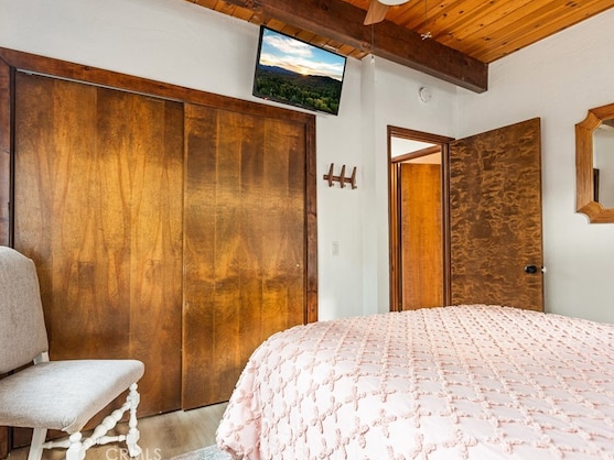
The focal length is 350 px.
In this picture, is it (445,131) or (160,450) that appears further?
(445,131)

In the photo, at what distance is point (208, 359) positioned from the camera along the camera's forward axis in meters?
2.36

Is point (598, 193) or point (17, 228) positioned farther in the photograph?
point (598, 193)

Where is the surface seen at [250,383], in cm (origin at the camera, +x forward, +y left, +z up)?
(141, 23, -62)

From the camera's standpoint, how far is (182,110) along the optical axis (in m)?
2.32

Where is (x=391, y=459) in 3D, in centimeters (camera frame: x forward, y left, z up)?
(78, -19, -51)

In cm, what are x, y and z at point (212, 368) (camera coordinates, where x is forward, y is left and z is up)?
(237, 65, -94)

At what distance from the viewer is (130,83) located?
83.1 inches

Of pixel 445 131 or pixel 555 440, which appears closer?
pixel 555 440

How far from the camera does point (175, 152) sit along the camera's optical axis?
229 cm

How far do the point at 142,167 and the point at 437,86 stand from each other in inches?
109

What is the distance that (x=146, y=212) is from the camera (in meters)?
2.17

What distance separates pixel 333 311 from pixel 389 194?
44.4 inches

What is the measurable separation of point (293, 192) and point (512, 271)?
190 cm

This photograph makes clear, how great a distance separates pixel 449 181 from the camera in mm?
3465

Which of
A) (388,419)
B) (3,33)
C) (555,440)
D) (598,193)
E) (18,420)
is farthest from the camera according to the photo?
(598,193)

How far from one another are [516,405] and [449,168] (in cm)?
297

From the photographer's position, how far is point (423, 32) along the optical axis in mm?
2792

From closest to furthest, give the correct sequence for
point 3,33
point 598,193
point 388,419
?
point 388,419 < point 3,33 < point 598,193

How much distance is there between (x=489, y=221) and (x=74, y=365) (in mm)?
3134

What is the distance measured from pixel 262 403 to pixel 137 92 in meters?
1.95

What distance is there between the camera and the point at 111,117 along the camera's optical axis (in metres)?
2.08

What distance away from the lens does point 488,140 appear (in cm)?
311
